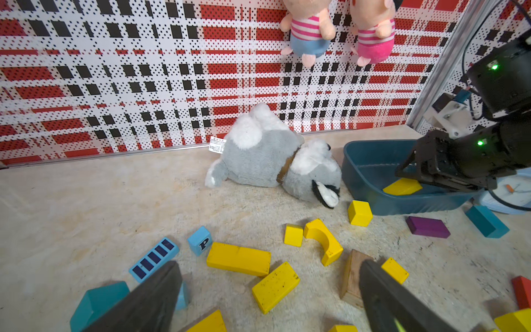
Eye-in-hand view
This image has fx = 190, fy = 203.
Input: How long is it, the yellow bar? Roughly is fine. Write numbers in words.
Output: Ninety-one millimetres
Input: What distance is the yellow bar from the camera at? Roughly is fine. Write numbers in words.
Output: Two hundred seventy-one millimetres
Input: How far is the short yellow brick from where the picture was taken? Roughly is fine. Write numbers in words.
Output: Two hundred forty-eight millimetres
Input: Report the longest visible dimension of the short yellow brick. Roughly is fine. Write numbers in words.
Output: Sixty-one millimetres
